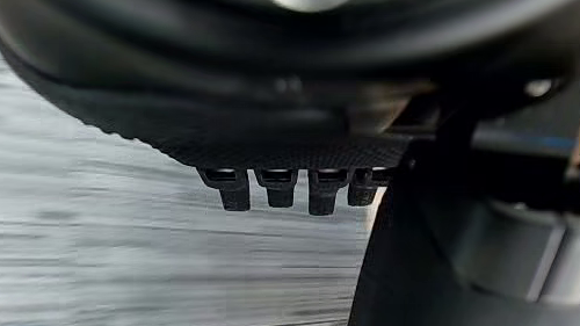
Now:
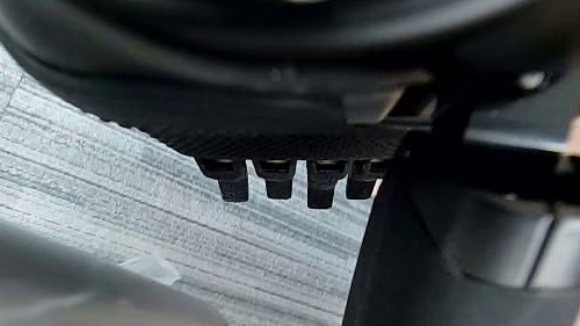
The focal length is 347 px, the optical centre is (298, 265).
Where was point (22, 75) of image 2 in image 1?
[65, 151]
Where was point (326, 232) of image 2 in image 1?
hidden
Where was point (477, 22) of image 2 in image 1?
on the gripper
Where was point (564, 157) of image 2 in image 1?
on the gripper
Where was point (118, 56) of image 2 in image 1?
on the gripper
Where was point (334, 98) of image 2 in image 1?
on the gripper
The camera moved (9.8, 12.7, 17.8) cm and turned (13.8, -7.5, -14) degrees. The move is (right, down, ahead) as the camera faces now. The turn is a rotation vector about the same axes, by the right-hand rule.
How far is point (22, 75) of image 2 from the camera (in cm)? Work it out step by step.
In image 1: (65, 151)
Lens distortion: small
With the camera's turn undone = (65, 151) rotated by (-13.8, 7.5, 14) degrees = (157, 202)
Shift in x = 157 − 22 = 135 px
Pixels from centre = 157 − 298 = -141 px
Depth = (focal length × move right − pixels from centre × move ahead) ÷ shift = (347 × 9.8 − (-141) × 17.8) ÷ 135 = (3400.6 − (-2509.8)) ÷ 135 = 5910.4 ÷ 135 = 43.8 cm
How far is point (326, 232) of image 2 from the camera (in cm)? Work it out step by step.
In image 1: hidden, so can't triangulate
Depth ≈ 60.9 cm
